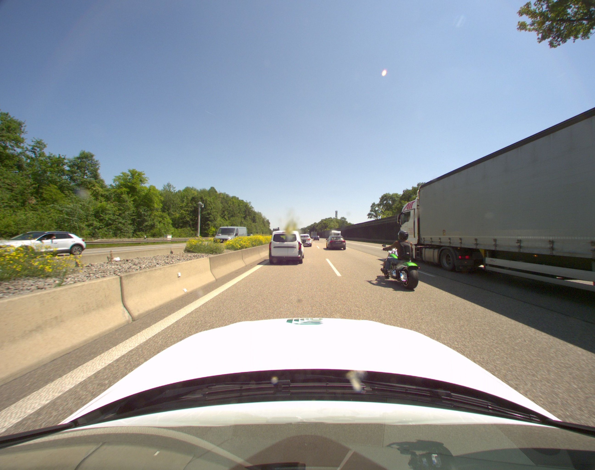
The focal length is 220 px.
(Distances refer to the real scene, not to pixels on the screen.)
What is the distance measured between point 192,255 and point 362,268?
23.6 feet

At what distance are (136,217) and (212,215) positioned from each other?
17.2 meters

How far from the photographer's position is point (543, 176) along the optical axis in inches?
213

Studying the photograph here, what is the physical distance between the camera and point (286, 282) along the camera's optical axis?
7357 millimetres

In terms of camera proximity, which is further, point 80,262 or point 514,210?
point 514,210

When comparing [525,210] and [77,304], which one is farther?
[525,210]

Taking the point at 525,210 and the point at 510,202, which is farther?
the point at 510,202

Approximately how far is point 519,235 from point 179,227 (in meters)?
65.9

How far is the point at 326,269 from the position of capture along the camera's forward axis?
32.7ft

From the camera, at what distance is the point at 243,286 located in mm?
6790

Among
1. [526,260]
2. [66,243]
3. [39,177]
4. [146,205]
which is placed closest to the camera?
[526,260]

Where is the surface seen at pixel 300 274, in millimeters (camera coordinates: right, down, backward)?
(-46, 1583, -8713)

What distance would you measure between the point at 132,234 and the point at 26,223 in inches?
512

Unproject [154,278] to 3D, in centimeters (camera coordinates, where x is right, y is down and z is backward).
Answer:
(-317, 96, -480)

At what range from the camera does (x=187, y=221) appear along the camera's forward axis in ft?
192

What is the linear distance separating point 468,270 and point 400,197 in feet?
253

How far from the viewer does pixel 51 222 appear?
925 inches

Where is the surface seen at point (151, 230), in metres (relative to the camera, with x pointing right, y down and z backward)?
(-30.61, -0.73, -45.25)

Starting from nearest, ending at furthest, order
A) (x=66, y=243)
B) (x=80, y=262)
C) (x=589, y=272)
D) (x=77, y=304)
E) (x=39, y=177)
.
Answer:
1. (x=77, y=304)
2. (x=80, y=262)
3. (x=589, y=272)
4. (x=66, y=243)
5. (x=39, y=177)

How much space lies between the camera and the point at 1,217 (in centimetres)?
2296

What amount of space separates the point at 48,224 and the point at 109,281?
31.3 metres

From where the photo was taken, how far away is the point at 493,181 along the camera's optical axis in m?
6.86

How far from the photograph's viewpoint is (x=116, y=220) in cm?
3737
